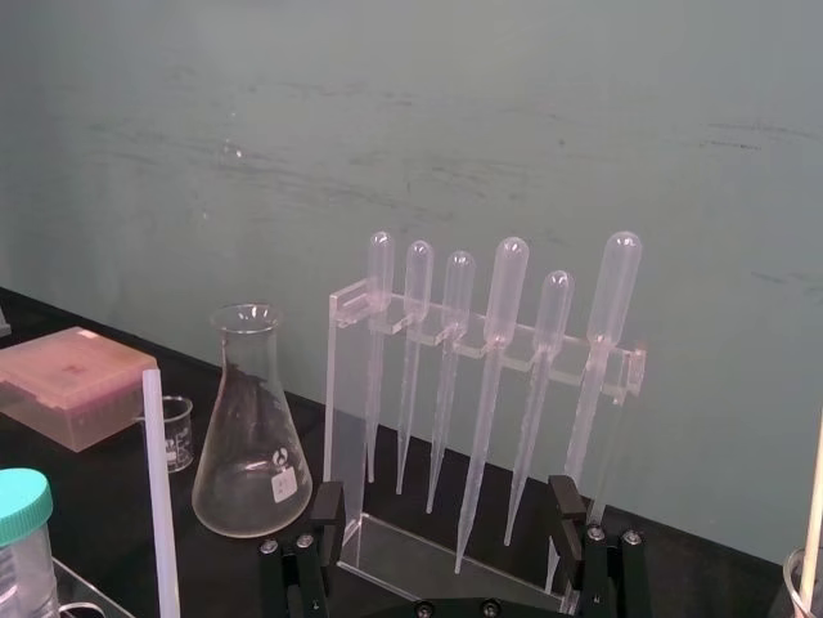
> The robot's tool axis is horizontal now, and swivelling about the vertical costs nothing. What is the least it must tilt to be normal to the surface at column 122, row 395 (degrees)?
2
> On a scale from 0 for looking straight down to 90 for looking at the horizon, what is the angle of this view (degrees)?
68
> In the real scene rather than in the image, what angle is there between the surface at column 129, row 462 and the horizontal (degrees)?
0
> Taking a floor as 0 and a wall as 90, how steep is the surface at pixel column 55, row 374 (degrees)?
1
